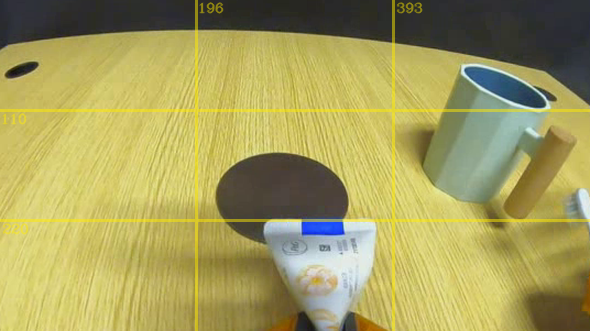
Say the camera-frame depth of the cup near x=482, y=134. 0.220 metres
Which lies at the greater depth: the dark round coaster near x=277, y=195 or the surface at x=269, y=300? the dark round coaster near x=277, y=195
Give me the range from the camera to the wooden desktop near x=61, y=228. 0.202 metres
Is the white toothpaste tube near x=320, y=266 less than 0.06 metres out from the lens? nope
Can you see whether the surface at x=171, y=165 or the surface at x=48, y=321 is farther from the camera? the surface at x=171, y=165
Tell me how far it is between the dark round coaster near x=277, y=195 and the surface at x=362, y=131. 0.122 metres
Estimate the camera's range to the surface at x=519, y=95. 0.235 metres
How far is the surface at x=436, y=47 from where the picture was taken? 0.530 metres
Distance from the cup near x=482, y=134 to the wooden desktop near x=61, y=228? 0.303 metres
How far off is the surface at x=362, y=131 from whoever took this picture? 0.322 metres
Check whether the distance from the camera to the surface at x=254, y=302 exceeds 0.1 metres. yep
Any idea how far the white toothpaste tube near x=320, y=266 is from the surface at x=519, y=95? 0.227 metres
